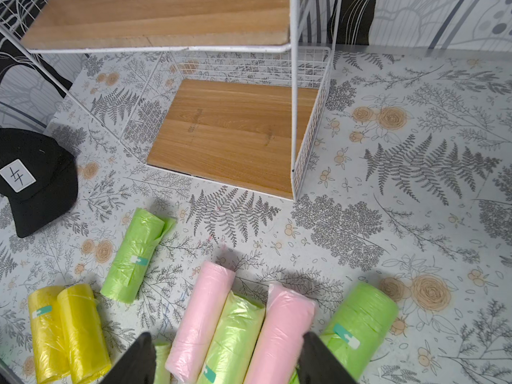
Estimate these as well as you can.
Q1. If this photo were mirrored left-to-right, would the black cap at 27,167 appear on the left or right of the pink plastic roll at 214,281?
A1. right

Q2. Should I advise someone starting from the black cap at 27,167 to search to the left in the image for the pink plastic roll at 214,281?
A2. no

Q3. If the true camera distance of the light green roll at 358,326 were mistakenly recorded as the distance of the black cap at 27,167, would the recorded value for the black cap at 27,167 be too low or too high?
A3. too low

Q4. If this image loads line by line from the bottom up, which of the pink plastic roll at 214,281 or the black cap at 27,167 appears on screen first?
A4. the pink plastic roll

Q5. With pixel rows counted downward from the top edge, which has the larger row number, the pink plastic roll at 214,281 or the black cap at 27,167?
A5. the pink plastic roll

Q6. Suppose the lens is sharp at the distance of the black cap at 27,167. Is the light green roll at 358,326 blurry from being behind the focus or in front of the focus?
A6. in front of the focus

